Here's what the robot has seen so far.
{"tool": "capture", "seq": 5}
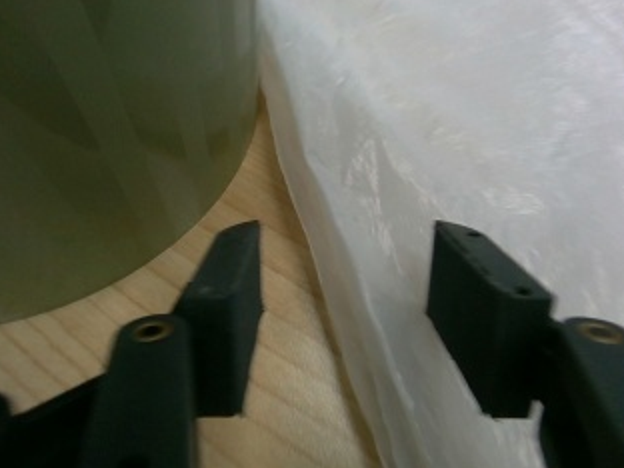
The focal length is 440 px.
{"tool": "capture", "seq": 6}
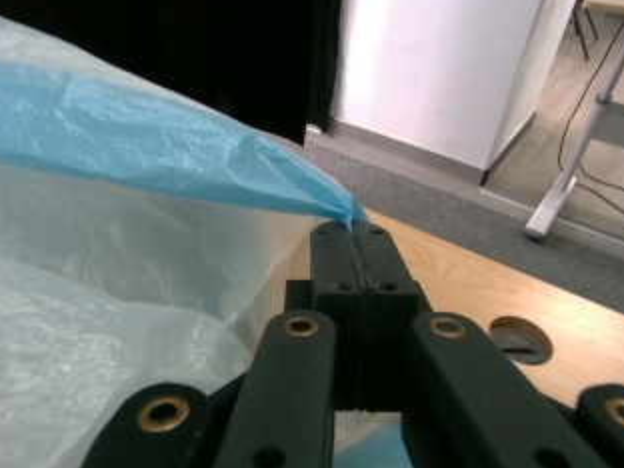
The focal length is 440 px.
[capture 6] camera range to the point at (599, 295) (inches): 51
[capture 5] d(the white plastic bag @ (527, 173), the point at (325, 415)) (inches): 4
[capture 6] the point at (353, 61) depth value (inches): 69
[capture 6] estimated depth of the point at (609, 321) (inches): 15
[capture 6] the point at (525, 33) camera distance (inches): 55
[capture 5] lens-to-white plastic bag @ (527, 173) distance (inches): 6
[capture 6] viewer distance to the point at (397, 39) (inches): 63
